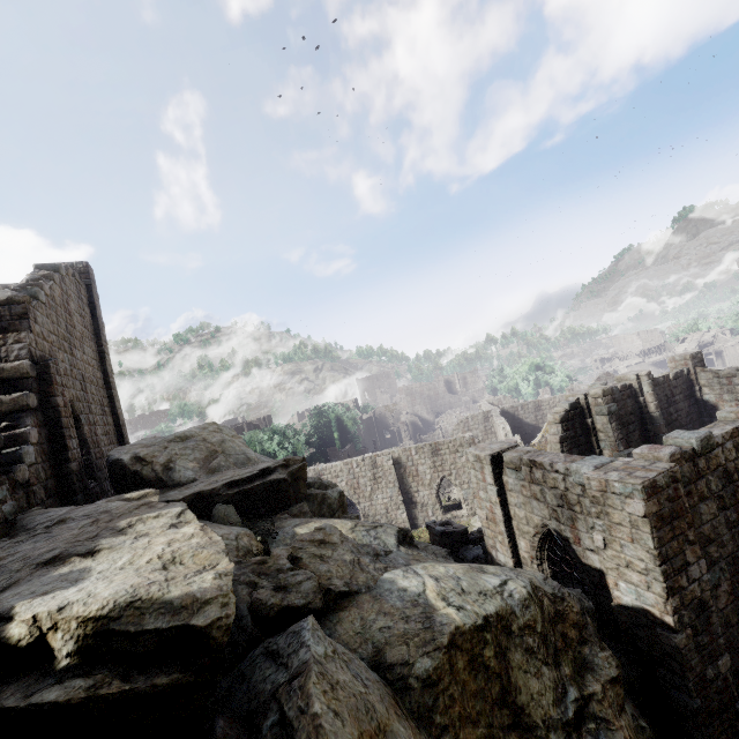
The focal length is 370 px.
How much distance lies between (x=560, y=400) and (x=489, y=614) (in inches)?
1390

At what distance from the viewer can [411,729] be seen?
4.05m

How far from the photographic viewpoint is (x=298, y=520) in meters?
11.1

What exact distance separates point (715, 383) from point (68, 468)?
104 feet

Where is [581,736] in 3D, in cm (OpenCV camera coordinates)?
(302, 523, 527)

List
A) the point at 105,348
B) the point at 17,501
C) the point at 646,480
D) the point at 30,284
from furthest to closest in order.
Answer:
the point at 105,348 > the point at 30,284 > the point at 17,501 > the point at 646,480

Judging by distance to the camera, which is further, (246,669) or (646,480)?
(646,480)

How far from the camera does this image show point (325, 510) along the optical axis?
15625mm

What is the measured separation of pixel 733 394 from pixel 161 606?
1152 inches

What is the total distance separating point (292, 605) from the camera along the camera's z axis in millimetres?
5973

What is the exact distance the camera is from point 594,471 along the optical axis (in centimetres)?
849

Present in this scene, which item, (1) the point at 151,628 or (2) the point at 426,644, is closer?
(1) the point at 151,628

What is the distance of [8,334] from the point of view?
34.3 ft

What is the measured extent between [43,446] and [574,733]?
13058 mm

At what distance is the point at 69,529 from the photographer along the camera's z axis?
6.26m

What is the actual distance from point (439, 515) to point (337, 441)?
2989cm

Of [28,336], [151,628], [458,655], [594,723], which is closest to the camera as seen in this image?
[151,628]

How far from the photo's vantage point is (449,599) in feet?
18.9

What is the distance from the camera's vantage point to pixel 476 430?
37969 mm

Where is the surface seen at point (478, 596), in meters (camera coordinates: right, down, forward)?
(1.74, 3.62, 5.90)

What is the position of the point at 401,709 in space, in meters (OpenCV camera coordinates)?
(0.36, 3.90, 4.24)

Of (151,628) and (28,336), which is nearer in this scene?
(151,628)

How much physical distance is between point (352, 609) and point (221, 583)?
298cm
